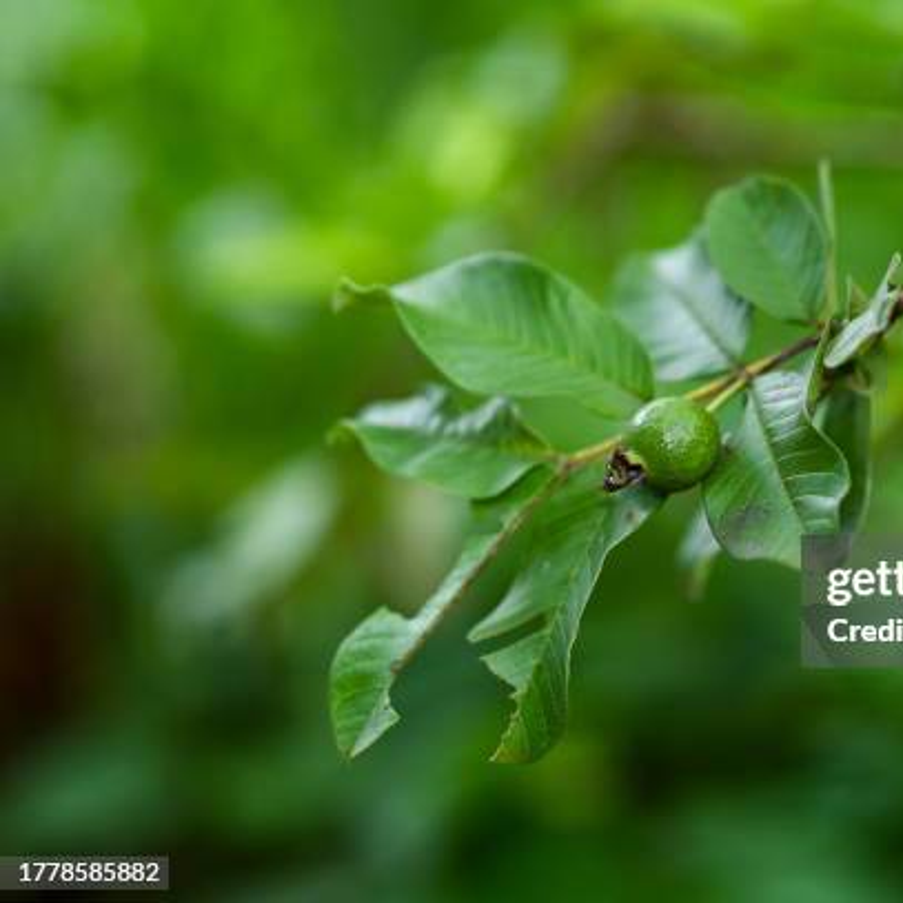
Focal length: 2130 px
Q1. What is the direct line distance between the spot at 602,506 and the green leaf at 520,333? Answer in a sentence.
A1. I get 6.4 cm.

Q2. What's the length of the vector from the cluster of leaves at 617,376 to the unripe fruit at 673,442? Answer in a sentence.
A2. That's roughly 5.9 cm.

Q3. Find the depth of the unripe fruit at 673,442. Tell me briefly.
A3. Close to 55.5 cm.

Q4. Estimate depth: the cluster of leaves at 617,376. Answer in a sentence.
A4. I'd estimate 60.9 cm.

